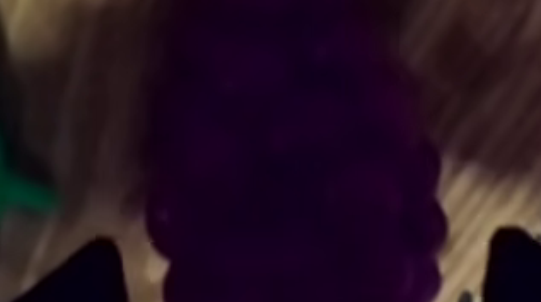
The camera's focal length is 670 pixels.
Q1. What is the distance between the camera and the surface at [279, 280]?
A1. The surface at [279, 280] sits 12.9 cm from the camera.

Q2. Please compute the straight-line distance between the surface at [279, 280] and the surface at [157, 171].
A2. The distance of the surface at [279, 280] from the surface at [157, 171] is about 3.2 cm.

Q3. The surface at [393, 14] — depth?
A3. Relative to the camera, the surface at [393, 14] sits at a depth of 15.3 cm.

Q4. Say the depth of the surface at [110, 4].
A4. Along the camera's viewing axis, the surface at [110, 4] is 15.2 cm out.

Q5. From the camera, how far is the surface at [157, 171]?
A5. The distance from the camera to the surface at [157, 171] is 13.2 cm.

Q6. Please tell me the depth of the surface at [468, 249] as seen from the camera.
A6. The camera sees the surface at [468, 249] at a depth of 17.6 cm.

